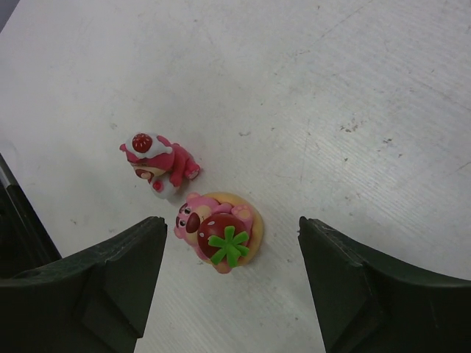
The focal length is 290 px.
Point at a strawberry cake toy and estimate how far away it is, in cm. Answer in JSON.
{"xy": [160, 162], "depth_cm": 20.8}
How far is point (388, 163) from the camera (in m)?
0.188
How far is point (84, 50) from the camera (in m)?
0.330
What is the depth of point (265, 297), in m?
0.206
